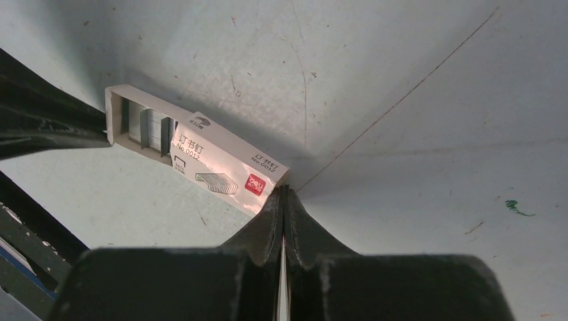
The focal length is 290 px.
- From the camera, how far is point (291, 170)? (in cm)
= 14.6
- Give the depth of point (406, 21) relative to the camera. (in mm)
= 105
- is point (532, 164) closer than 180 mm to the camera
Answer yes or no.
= Yes
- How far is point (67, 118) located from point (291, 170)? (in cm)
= 11.0
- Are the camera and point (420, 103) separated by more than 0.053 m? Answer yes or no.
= Yes
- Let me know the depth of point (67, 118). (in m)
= 0.136
